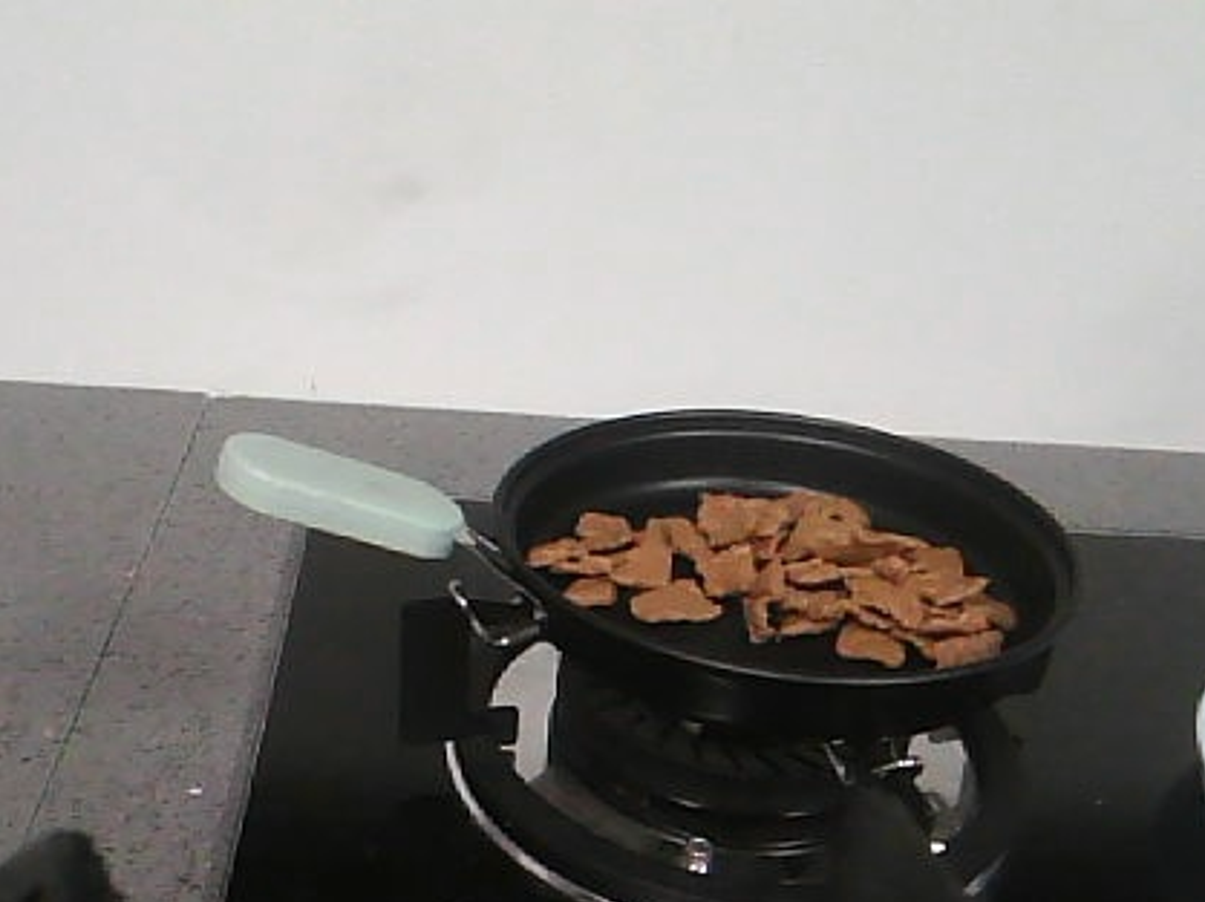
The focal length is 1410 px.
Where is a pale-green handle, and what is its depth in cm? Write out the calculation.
Position in the image: (318, 488)
Opposite edges: (221, 461), (462, 530)
Apparent span = sqrt((462 - 221)^2 + (530 - 461)^2) = 251 px
True span ≈ 6.3 cm
Distance from the camera = focal length * true span / apparent span = 1410 * 6.3 / 251 = 35.4 cm
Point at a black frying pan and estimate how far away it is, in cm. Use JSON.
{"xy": [647, 465], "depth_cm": 46.8}
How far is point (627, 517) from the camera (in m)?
0.452
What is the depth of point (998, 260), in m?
0.645
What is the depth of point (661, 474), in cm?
47.0
